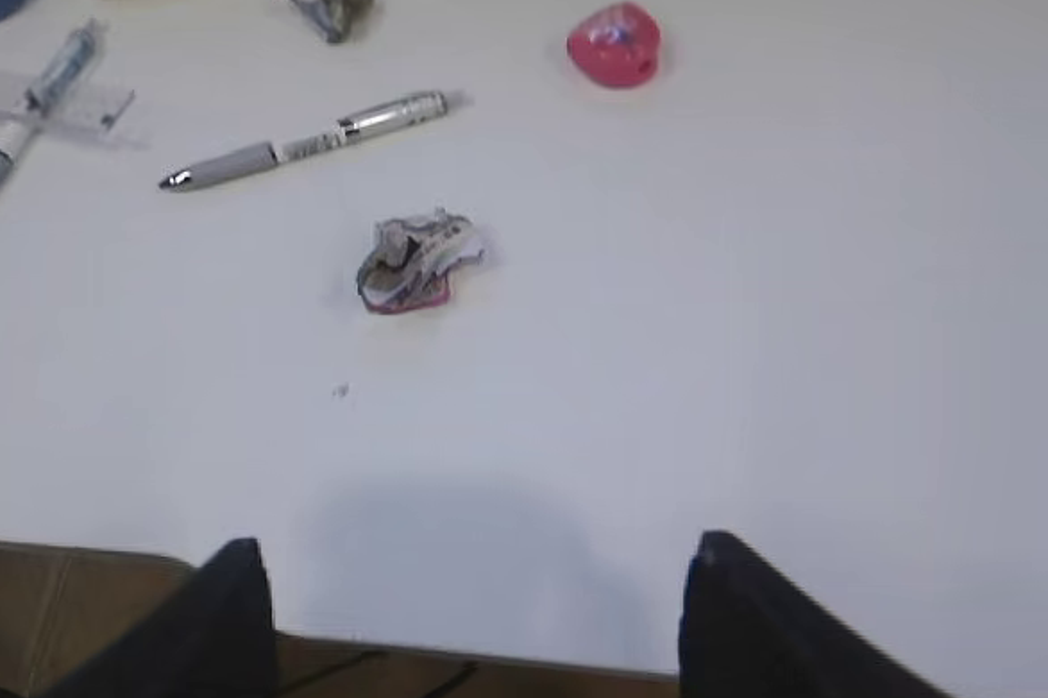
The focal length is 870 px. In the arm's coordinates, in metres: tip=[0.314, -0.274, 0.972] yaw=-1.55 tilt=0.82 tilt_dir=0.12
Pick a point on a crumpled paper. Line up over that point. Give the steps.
Crumpled paper: pixel (414, 263)
Spot straight below the gripper: (525, 665)
Gap right in the image ~ -0.039 m
Gap up in the image ~ 0.154 m
Image right, in the arm's axes = (cos(yaw), sin(yaw)) = (cos(-1.55), sin(-1.55)) = (0.021, -1.000)
Image up, in the arm's axes = (-sin(yaw), cos(yaw)) = (1.000, 0.021)
Move = gap right * image right + gap up * image up = -0.039 * (0.021, -1.000) + 0.154 * (1.000, 0.021) = (0.153, 0.042) m
Goal = tip + move = (0.314, -0.274) + (0.153, 0.042) = (0.467, -0.232) m
Length of the move = sqrt(0.153**2 + 0.042**2) = 0.159 m
Lined up to begin with (within 0.02 m)? 0.159 >= 0.02, so no
